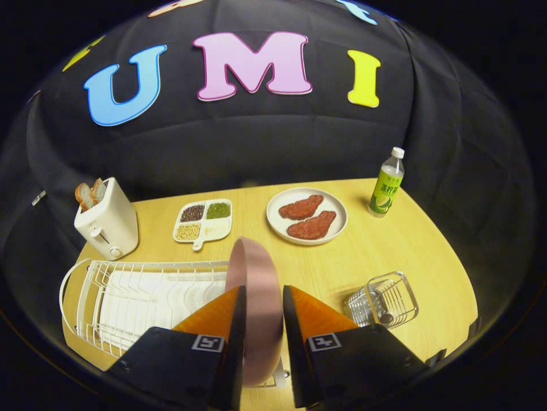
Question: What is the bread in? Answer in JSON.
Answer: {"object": "bread", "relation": "in", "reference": "white toaster"}

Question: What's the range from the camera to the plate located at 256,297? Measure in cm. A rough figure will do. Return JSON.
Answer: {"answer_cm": 10}

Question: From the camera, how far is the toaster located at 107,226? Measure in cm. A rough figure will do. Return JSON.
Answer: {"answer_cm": 28}

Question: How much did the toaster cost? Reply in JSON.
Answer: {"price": null, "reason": "can't tell from the photo"}

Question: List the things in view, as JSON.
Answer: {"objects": ["toaster", "bread", "white wire rack", "divided dish", "round white plate", "reddish-brown meat-like pieces", "bottle", "small wire basket", "pink round item", "table", "black cloth", "colorful letters", "gripper"]}

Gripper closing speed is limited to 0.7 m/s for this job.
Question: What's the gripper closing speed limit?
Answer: The gripper closing speed limit is 0.7 m/s.

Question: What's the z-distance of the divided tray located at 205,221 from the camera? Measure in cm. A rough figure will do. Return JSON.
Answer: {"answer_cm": 42}

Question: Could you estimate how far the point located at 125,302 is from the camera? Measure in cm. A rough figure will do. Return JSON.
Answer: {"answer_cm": 24}

